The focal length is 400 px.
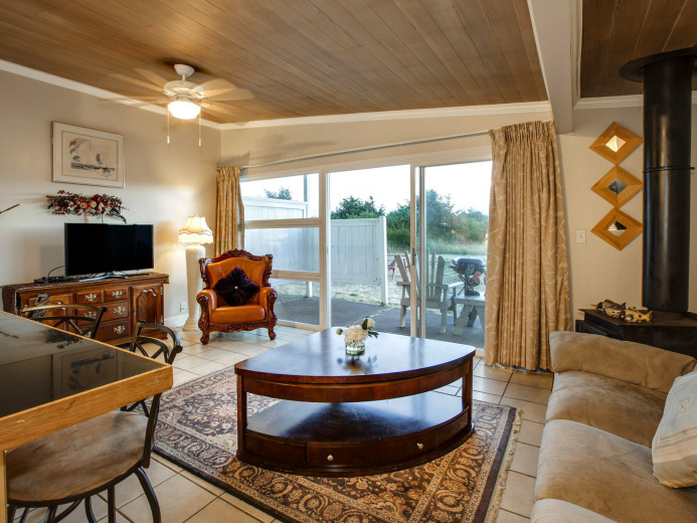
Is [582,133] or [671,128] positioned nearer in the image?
[671,128]

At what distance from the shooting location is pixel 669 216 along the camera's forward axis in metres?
2.83

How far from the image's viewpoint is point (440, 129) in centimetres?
414

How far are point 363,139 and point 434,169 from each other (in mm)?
921

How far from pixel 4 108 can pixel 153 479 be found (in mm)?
3646

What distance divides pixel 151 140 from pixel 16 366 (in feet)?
14.4

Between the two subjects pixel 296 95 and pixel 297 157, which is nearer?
pixel 296 95

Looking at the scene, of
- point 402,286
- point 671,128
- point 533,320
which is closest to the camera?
point 671,128

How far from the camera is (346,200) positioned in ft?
16.9

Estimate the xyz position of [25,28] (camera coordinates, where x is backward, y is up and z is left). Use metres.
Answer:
(-2.75, 1.67, 2.32)

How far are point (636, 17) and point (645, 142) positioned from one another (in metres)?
0.94

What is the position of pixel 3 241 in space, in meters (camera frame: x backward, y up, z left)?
(-3.53, 0.18, 3.19)

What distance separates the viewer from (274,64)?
10.5 feet

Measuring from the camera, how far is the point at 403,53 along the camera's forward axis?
2.90 metres

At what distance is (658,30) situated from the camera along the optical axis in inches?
98.6

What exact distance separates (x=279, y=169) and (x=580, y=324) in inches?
149

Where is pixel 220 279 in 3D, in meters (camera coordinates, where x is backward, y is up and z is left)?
(-4.71, -0.21, 1.54)

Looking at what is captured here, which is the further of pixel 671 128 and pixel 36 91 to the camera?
pixel 36 91

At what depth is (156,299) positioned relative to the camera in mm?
4374

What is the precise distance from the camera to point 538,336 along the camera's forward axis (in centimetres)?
364

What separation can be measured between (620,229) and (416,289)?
73.2 inches

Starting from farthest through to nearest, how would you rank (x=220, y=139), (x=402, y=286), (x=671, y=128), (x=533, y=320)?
(x=220, y=139), (x=402, y=286), (x=533, y=320), (x=671, y=128)

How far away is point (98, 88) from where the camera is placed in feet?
13.4
